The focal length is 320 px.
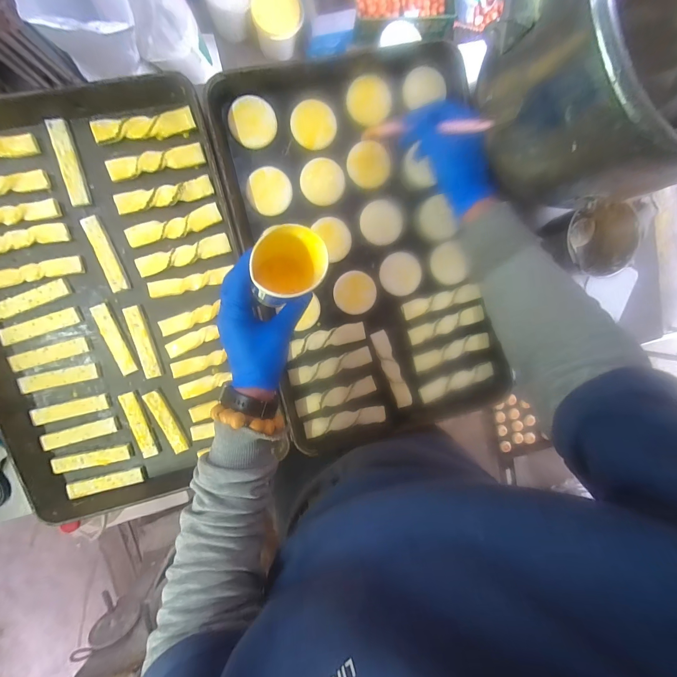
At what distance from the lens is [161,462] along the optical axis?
546mm

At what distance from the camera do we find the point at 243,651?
235 mm

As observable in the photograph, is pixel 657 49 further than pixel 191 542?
Yes

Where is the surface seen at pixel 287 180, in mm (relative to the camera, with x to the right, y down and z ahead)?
(-81, -252, 514)

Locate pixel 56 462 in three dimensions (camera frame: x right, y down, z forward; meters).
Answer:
(-0.444, 0.195, 0.509)

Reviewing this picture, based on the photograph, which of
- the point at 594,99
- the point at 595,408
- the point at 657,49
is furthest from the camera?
the point at 657,49

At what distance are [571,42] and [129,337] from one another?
64.9 cm

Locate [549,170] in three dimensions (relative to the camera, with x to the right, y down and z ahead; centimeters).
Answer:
(26.6, -21.2, 40.8)

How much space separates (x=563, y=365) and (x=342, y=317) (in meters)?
0.327

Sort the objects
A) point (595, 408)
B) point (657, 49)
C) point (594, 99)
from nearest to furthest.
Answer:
point (595, 408) → point (594, 99) → point (657, 49)

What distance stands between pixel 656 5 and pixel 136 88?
2.333 feet

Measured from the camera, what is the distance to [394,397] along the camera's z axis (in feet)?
1.894

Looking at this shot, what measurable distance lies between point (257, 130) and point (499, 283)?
419mm

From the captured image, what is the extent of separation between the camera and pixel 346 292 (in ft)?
1.807

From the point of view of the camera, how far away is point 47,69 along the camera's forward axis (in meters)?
1.587

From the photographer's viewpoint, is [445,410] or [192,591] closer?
[192,591]

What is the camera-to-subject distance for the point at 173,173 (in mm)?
502

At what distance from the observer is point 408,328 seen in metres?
0.571

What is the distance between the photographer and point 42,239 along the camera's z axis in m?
0.480

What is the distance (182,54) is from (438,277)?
6.264ft

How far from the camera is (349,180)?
53.3cm

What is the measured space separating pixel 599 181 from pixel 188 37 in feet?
6.621
